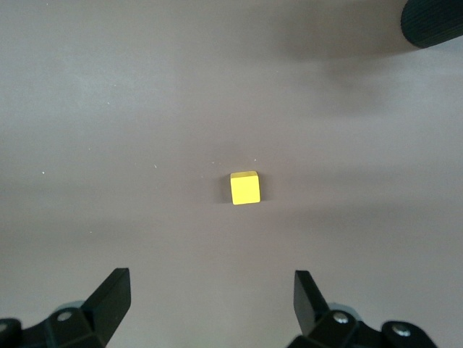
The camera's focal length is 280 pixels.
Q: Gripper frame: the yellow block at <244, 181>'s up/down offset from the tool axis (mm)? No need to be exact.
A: up: 9 mm
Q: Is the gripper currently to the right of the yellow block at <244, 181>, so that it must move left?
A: no
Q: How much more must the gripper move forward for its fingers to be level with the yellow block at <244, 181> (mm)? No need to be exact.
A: roughly 337 mm
